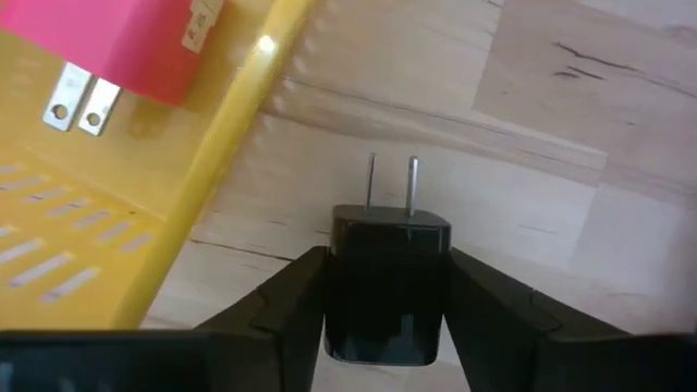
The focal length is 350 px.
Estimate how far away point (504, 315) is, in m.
0.068
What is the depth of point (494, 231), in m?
0.125
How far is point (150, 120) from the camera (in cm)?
11.1
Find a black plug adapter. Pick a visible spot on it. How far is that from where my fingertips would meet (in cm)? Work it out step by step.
Where the fingertips would meet: pixel (383, 258), depth ≈ 10.9 cm
Black plug adapter: pixel (387, 273), depth ≈ 9.3 cm
Ahead = object depth - fingertip depth = 9.3 - 10.9 = -1.6 cm
Right of the fingertips ≈ -0.1 cm
Down from the fingertips ≈ 0.1 cm
Total distance = sqrt(ahead^2 + right^2 + down^2) = sqrt((-1.6)^2 + (-0.1)^2 + 0.1^2) = 1.6 cm
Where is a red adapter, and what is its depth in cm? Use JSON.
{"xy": [143, 33], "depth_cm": 7.9}
